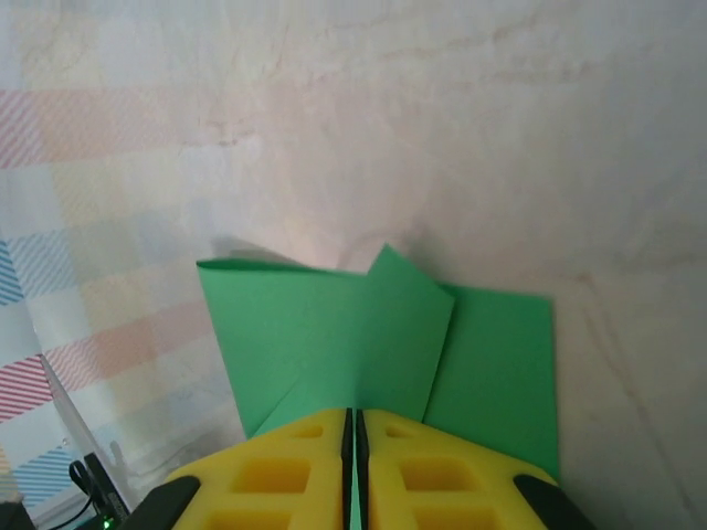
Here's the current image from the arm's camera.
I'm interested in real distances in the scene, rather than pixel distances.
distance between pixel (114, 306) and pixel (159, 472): 0.112 metres
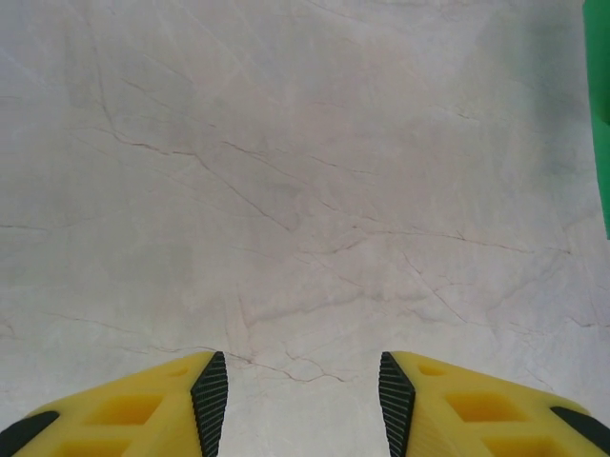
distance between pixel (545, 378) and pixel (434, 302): 0.105 metres
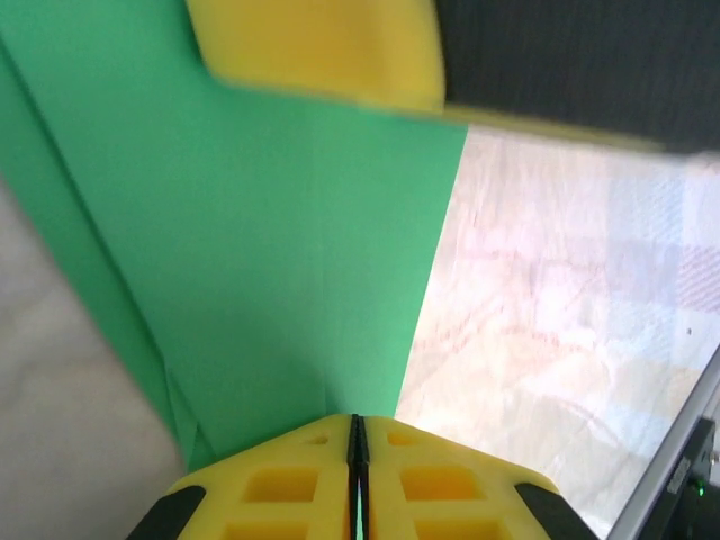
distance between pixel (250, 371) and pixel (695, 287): 0.359 metres
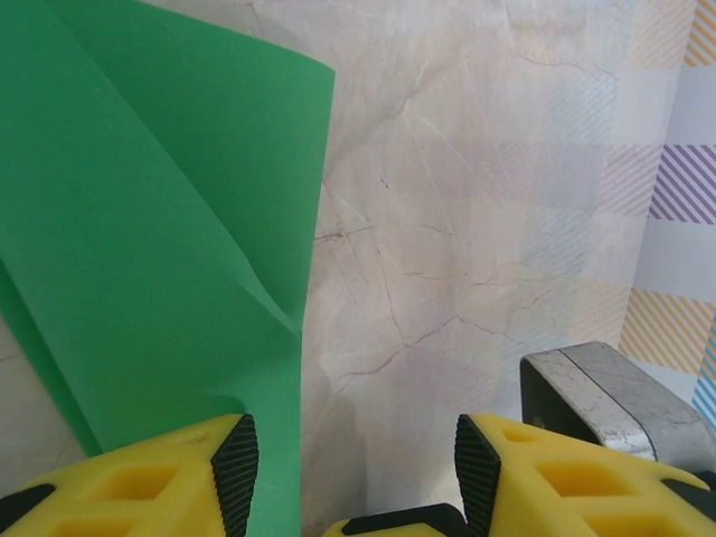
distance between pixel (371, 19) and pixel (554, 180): 0.165 metres
